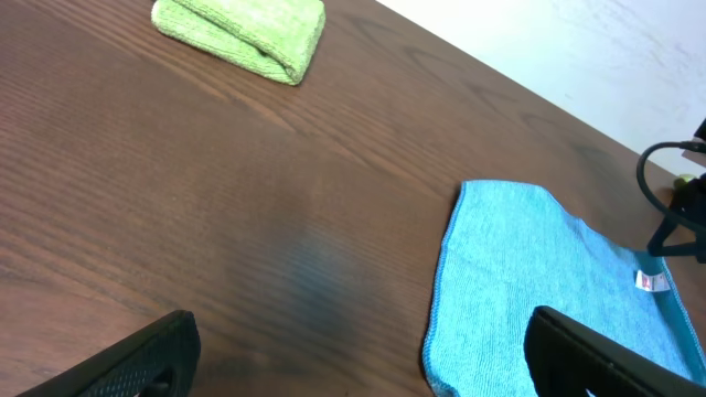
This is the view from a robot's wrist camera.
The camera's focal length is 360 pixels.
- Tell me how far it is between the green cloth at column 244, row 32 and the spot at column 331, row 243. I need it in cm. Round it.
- About 20 cm, straight-line.
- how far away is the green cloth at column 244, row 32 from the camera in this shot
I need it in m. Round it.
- About 0.31 m.
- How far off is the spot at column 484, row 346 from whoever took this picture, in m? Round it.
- Depth: 0.27 m.
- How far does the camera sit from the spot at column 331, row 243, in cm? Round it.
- Depth: 27 cm.
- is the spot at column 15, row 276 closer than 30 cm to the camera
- Yes.
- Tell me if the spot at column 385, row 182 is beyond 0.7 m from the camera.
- No.
